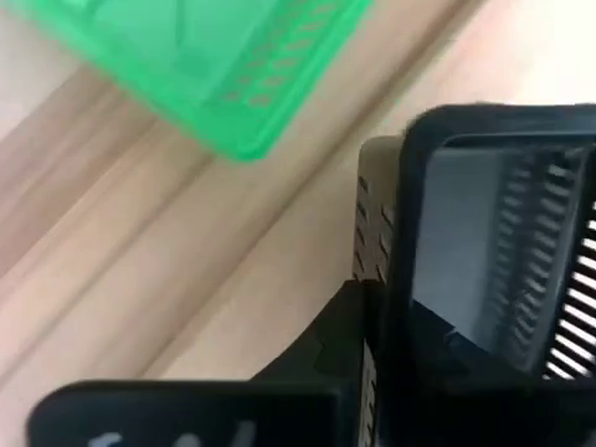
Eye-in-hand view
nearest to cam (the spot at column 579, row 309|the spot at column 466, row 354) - the spot at column 466, row 354
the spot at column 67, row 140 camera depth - 6 inches
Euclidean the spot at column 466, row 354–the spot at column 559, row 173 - 4 inches
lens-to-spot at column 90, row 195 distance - 6 inches
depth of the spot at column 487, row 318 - 6 inches
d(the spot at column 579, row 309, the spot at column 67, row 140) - 8 inches
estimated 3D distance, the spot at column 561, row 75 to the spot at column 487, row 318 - 5 inches
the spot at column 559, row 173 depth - 6 inches
